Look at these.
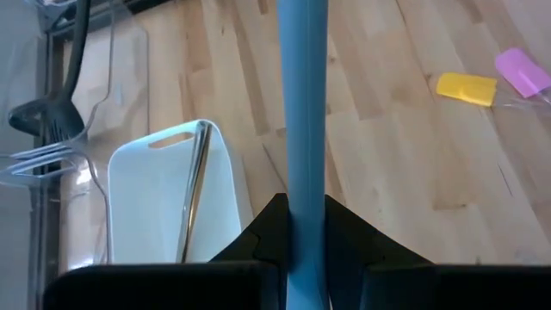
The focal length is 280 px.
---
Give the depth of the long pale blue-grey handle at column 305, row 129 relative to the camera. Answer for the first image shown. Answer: 2.8 inches
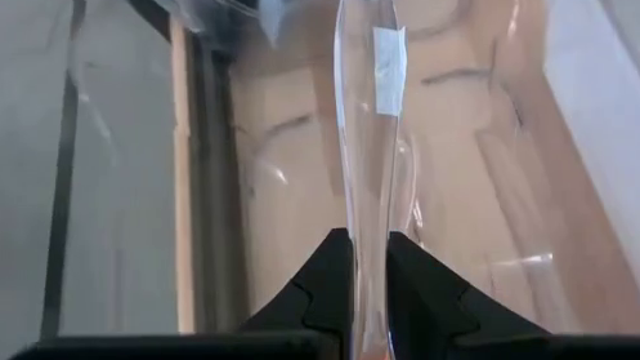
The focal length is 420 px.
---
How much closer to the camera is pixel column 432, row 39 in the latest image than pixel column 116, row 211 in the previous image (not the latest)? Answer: 3.2 inches
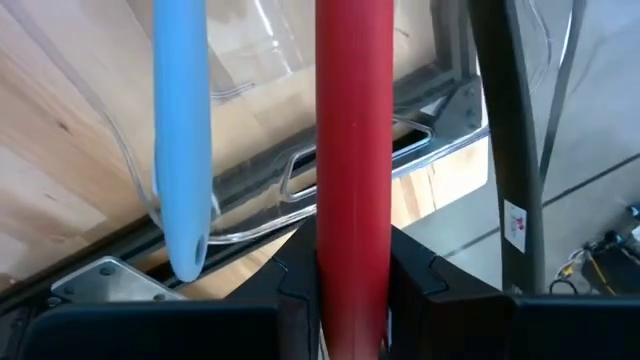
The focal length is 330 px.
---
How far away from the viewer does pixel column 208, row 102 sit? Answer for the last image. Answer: 4.1 inches
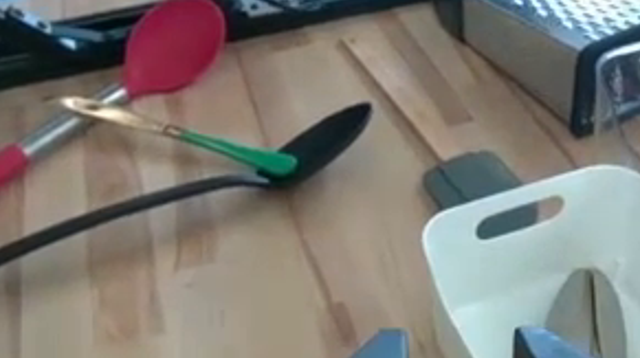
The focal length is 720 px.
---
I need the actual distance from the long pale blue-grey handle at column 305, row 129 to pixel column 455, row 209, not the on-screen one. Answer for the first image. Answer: 11.6 inches
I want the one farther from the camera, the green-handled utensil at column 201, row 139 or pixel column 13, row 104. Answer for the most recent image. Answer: pixel column 13, row 104
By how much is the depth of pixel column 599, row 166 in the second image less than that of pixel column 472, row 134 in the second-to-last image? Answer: 4.2 inches
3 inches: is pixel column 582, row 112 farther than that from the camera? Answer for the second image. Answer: yes
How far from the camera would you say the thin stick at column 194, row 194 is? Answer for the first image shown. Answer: 12.0 inches
